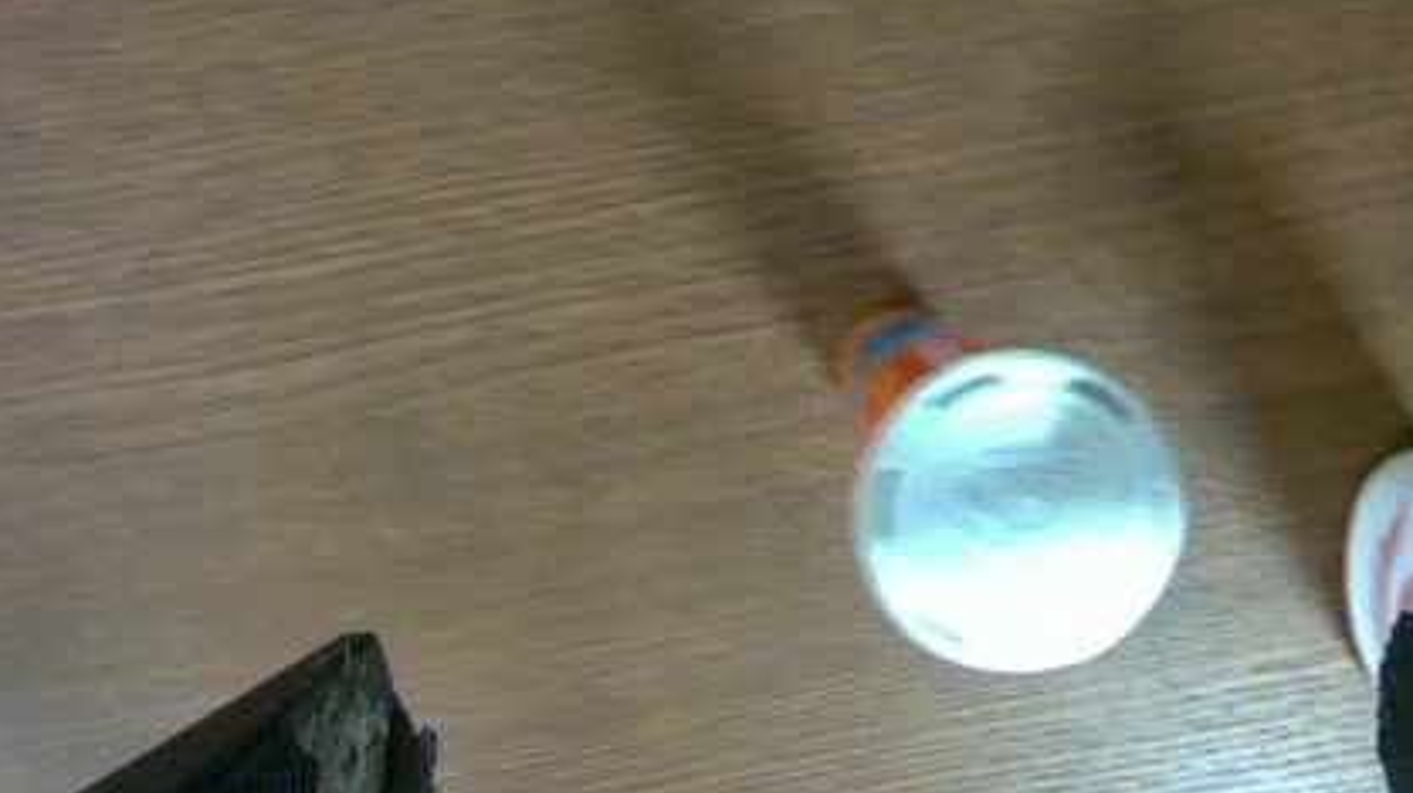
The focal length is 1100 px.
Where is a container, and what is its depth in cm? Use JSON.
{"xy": [1014, 482], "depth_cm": 11.4}
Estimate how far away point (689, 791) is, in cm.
25.3
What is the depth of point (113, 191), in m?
0.240
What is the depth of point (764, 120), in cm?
24.5
